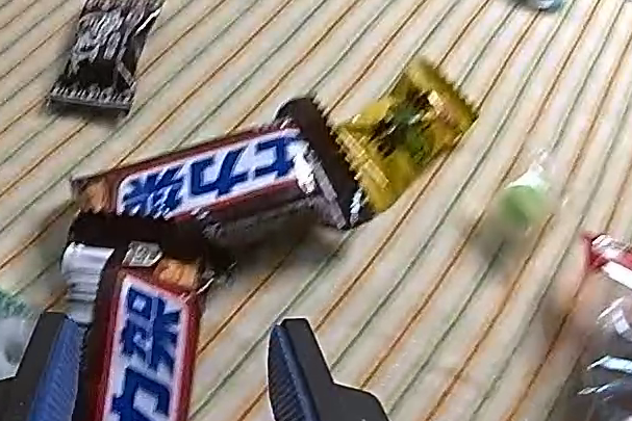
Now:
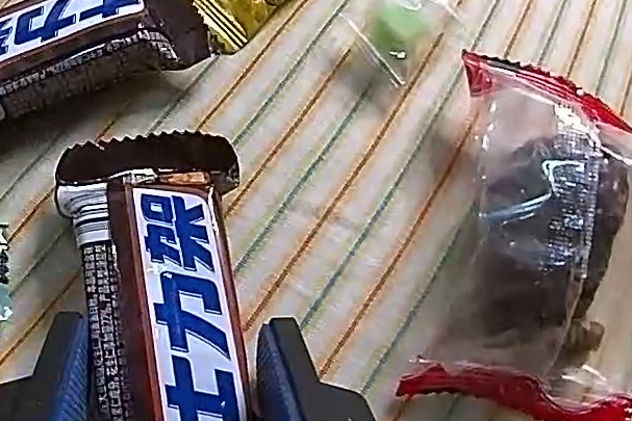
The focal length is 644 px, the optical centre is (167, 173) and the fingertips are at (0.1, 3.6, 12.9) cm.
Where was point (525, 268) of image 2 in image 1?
out of view
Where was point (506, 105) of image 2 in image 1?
[605, 276]
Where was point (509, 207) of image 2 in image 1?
[614, 383]
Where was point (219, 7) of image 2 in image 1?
[370, 166]
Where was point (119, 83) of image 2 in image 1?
[278, 237]
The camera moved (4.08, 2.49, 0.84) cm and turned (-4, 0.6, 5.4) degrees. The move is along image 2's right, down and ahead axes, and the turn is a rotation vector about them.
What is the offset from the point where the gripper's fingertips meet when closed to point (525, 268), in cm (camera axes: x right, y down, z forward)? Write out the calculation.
Match in image 1: out of view, so can't triangulate
Estimated depth ≈ 10.8 cm
Right of the camera ≈ 6.8 cm
Down from the camera ≈ 1.8 cm
Offset = (right, down, depth) - fingertips = (6.8, 1.8, 10.8) - (0.1, 3.6, 12.9) = (6.7, -1.8, -2.1) cm
Between the fingers? no
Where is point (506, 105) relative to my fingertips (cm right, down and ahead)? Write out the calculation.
Match in image 1: (605, 276)
Lens distortion: too large to triangulate
Estimated depth ≈ 12.6 cm
Right of the camera ≈ 7.4 cm
Down from the camera ≈ -1.5 cm
Offset = (right, down, depth) - fingertips = (7.4, -1.5, 12.6) - (0.1, 3.6, 12.9) = (7.3, -5.1, -0.3) cm
Between the fingers? no
